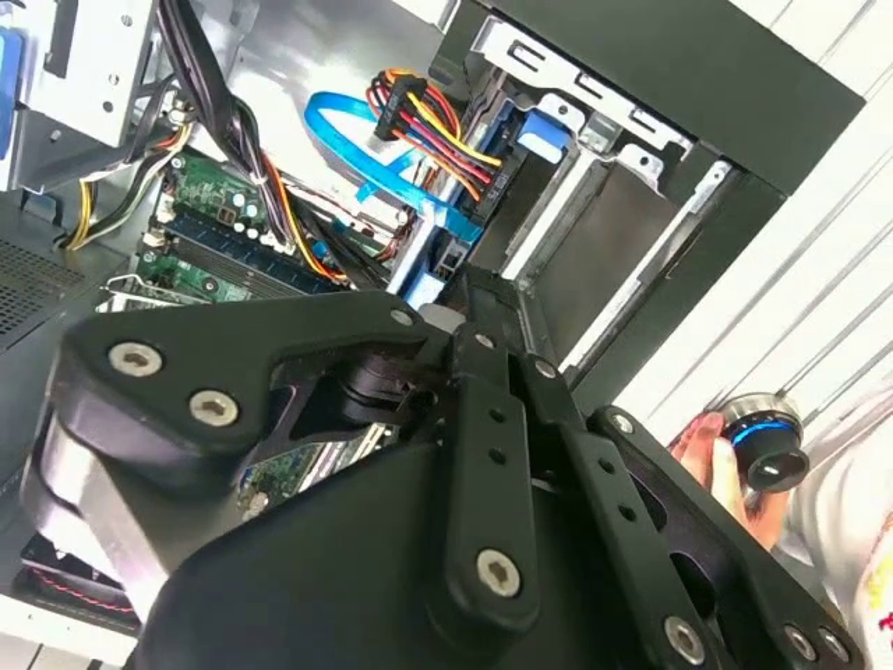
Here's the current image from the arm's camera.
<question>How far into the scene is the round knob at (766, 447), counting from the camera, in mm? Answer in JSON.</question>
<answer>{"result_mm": 411}</answer>
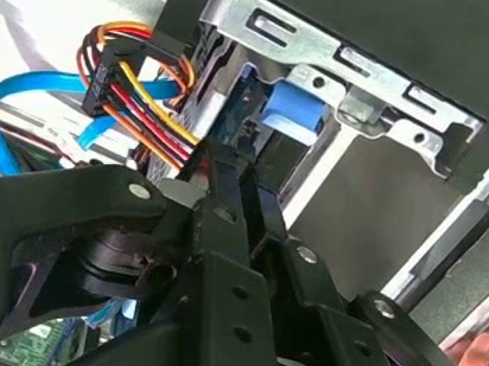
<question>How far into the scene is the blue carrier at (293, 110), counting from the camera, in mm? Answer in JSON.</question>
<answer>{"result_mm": 159}</answer>
